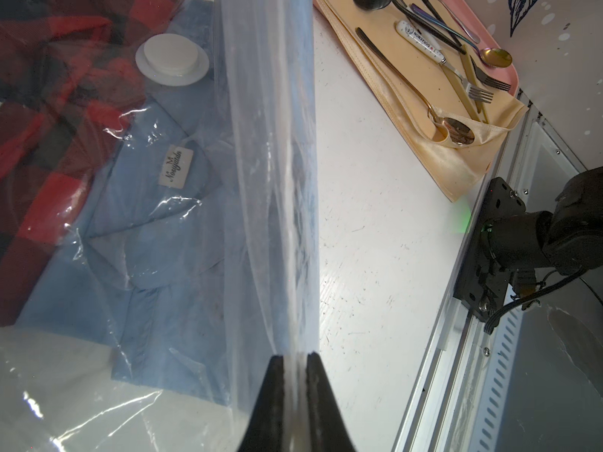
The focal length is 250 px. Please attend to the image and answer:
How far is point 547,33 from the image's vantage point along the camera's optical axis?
421mm

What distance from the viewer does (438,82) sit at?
1.248 ft

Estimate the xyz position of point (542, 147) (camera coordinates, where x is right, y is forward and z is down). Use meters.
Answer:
(0.440, 0.479, -0.136)

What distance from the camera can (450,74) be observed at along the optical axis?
38.5 cm

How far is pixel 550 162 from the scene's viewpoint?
0.48 m

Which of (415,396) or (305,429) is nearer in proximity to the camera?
(305,429)

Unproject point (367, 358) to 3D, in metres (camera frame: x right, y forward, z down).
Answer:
(0.065, 0.260, 0.124)

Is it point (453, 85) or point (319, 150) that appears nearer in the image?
point (319, 150)

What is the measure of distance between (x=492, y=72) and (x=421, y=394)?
49.1 centimetres

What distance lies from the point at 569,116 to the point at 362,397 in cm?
61.0

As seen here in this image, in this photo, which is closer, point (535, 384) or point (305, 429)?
point (305, 429)

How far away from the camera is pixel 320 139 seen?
281 millimetres

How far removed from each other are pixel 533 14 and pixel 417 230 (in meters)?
0.40

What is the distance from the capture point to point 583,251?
230 millimetres

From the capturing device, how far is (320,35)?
308 millimetres

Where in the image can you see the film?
[275, 176]

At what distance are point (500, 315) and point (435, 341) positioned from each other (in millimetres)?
97

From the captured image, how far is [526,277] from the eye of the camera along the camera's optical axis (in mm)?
340
